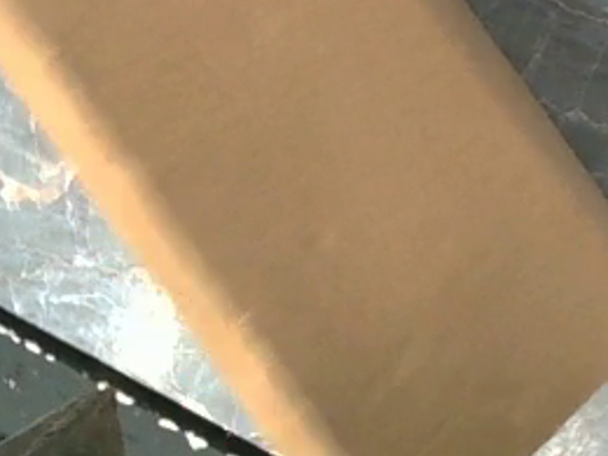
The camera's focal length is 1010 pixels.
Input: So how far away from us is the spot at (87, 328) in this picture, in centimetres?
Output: 39.5
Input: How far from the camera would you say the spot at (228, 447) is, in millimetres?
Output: 386
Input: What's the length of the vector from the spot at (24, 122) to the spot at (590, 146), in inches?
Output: 8.2
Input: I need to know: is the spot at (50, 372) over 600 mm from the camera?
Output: no
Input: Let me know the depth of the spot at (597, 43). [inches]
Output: 13.2
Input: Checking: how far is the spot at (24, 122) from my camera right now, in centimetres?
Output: 39.3
